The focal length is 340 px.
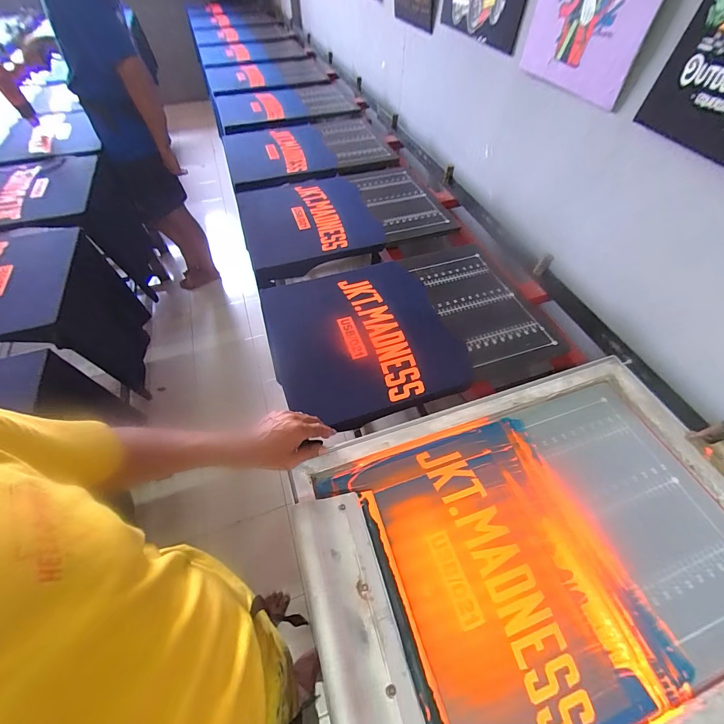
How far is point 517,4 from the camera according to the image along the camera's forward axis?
0.794 m

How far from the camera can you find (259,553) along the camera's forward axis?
1.167 m

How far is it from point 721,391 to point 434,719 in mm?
838

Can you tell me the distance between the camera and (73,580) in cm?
20.6

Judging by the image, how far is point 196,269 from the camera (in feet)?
6.115

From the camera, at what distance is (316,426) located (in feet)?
1.653

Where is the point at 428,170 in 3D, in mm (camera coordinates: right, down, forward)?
(236, -685, 1209)

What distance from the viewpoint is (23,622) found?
0.174 m

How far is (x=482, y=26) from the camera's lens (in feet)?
2.929

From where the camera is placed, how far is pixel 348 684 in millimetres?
379

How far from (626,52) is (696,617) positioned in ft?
2.959

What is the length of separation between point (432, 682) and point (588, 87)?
1.038 metres

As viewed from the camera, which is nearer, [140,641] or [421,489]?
[140,641]

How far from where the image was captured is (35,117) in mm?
1193

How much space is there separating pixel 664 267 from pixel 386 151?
0.933 metres

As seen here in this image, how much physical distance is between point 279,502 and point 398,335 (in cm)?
88.2

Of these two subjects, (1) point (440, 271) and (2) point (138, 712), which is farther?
(1) point (440, 271)

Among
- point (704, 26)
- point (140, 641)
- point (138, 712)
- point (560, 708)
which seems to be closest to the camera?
point (138, 712)

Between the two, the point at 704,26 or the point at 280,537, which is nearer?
the point at 704,26

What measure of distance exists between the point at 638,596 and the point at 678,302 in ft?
2.055

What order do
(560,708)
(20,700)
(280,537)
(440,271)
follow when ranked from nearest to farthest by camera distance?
1. (20,700)
2. (560,708)
3. (440,271)
4. (280,537)

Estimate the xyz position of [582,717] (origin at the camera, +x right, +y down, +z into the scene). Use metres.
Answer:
(0.256, 0.412, 0.393)

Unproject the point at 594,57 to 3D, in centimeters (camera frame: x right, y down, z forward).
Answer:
(44.7, -58.5, 65.1)
